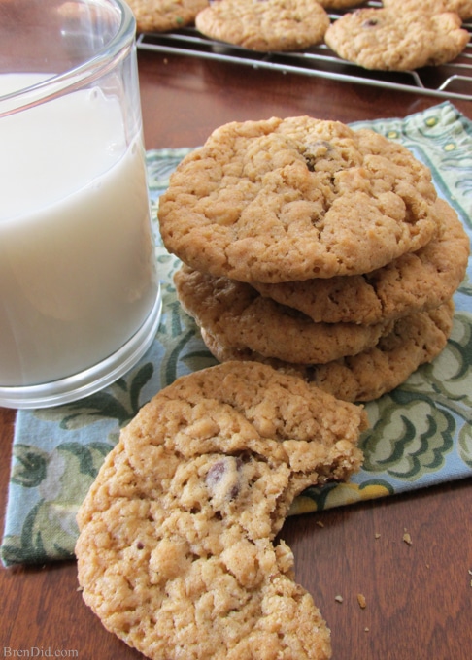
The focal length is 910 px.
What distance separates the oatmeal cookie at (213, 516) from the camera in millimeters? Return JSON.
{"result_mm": 213}
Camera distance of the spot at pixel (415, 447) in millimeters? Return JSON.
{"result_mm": 240}
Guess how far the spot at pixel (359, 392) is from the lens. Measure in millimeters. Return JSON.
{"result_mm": 249}
